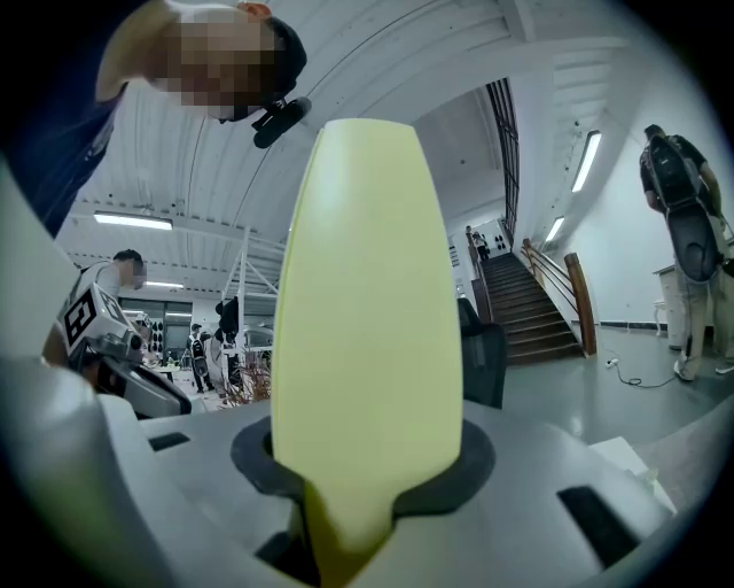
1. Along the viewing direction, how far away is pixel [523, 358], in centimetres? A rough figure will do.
184
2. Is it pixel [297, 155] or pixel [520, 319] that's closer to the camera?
pixel [297, 155]
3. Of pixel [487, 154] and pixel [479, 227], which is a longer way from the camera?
pixel [479, 227]
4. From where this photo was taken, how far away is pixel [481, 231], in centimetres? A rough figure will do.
641
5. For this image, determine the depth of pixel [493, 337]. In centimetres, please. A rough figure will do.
56
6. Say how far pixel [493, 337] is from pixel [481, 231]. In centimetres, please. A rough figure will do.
788
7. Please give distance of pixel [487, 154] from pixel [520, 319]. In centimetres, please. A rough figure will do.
514
